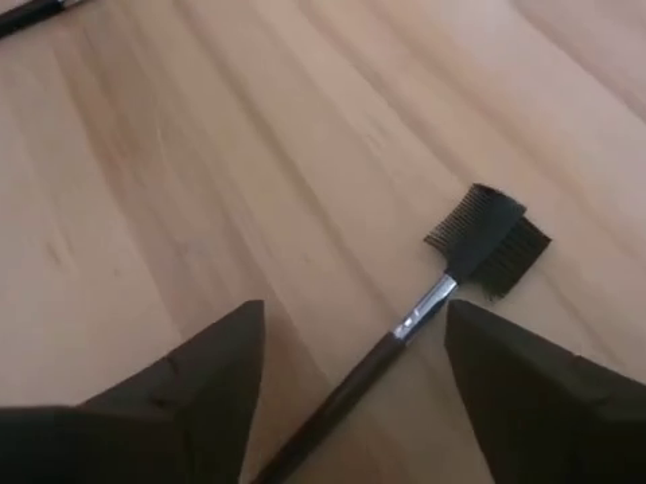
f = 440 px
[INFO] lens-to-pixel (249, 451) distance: 0.103 metres
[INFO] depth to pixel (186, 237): 0.123 metres
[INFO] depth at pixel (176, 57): 0.147 metres
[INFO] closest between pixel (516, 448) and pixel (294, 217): pixel (516, 448)
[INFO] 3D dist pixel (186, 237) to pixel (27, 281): 0.047 metres
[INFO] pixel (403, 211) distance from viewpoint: 0.120 metres
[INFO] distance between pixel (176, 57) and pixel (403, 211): 0.093 metres
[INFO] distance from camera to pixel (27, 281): 0.123 metres
